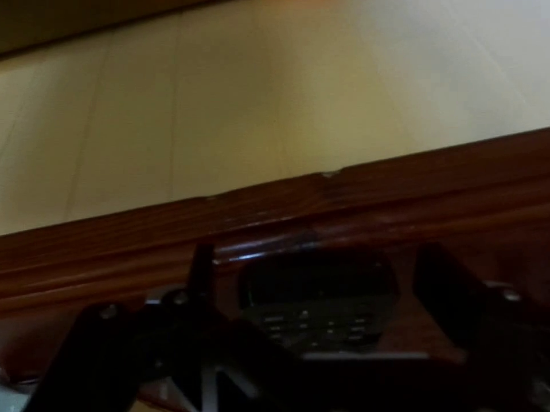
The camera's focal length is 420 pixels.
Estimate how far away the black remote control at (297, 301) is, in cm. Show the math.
Physical span ≈ 6.0 cm
Opposite edges: (238, 305), (398, 296)
Span in the image = √((398 - 238)² + (305 - 296)²) = 160 px
Depth = focal length × physical span / span in the image = 420 × 6.0 / 160 = 15.8 cm
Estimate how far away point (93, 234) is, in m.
0.18
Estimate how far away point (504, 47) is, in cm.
33.8
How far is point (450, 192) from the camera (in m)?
0.16
